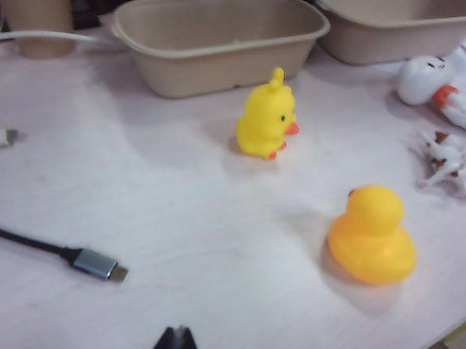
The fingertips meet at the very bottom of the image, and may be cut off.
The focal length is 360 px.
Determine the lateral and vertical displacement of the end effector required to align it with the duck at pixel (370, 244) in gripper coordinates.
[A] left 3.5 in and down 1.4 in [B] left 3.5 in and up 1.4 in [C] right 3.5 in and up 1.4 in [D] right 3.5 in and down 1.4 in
[D]
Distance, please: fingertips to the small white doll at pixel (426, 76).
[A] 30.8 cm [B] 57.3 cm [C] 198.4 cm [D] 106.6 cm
[A]
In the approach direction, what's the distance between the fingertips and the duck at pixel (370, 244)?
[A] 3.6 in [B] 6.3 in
[A]
